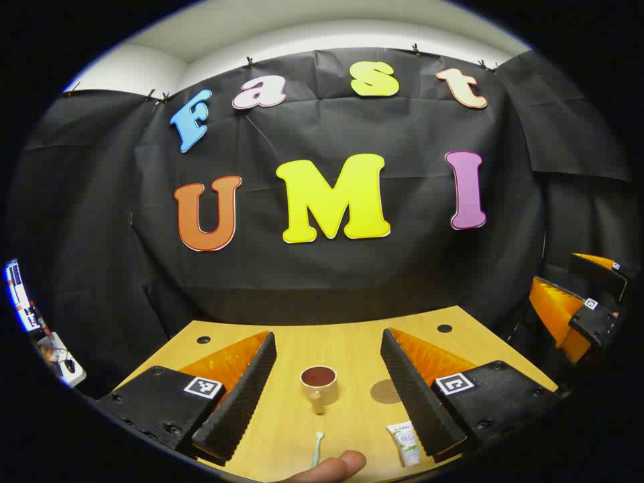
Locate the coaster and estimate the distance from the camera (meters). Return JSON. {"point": [384, 391], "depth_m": 0.34}
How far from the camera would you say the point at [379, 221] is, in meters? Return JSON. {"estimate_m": 0.63}
